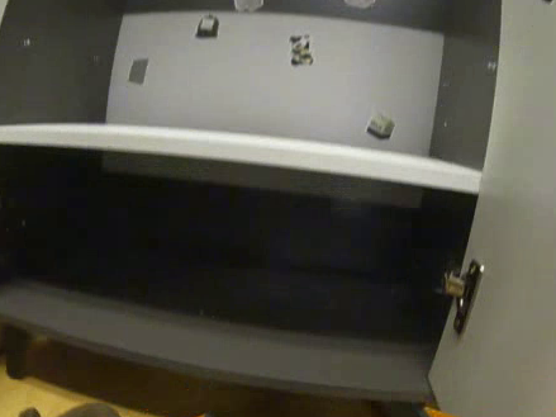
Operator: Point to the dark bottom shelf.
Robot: x=209, y=347
